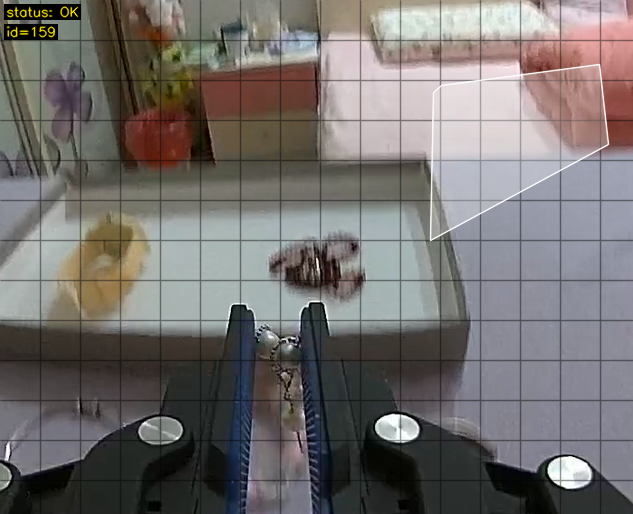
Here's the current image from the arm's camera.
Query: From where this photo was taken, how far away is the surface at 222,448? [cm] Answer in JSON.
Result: {"result_cm": 7.8}
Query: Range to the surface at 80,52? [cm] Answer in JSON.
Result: {"result_cm": 186.3}
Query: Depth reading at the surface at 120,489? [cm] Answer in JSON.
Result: {"result_cm": 6.5}
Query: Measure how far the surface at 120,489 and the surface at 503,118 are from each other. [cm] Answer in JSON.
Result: {"result_cm": 143.9}
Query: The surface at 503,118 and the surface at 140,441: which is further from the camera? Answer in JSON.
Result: {"result": "surface at 503,118"}
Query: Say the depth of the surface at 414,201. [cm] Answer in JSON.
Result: {"result_cm": 44.3}
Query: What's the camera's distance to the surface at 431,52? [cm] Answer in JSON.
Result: {"result_cm": 174.2}
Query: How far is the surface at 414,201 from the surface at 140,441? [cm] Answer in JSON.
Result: {"result_cm": 38.8}
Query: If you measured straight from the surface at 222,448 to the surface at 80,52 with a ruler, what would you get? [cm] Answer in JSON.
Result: {"result_cm": 213.5}
